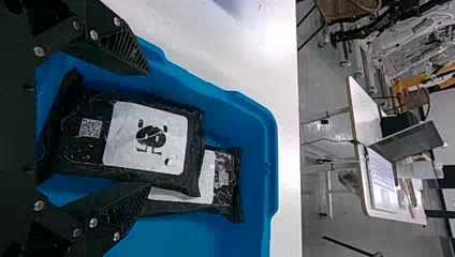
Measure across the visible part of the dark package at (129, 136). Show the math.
Physical size ≈ 12.3 cm
Endpoints: (59, 124), (203, 149)
Apparent size = √((203 − 59)² + (149 − 124)²) = 146 px
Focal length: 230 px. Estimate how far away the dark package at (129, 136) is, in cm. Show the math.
Depth = focal length × physical size / apparent size = 230 × 12.3 / 146 = 19.4 cm
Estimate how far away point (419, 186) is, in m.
1.519
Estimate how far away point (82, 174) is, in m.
0.168
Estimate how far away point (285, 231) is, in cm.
38.9
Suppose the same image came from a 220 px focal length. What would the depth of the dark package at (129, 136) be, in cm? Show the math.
Depth = focal length × physical size / apparent size = 220 × 12.3 / 146 = 18.5 cm
